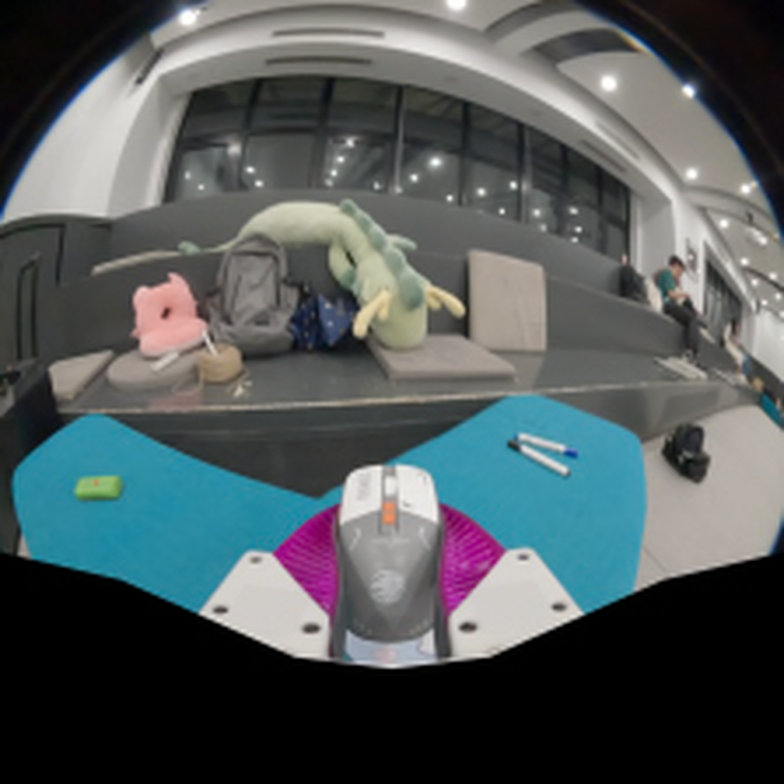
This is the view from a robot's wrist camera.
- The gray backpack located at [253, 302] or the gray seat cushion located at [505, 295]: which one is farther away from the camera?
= gray seat cushion
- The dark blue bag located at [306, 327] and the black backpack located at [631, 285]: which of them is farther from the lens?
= black backpack
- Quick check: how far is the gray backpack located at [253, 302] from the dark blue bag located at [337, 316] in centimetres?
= 30.3
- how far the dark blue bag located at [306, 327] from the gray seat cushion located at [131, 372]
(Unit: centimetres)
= 65.5
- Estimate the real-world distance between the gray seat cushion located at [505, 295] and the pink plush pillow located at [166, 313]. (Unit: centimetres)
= 147.5
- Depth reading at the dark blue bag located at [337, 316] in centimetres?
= 103.0
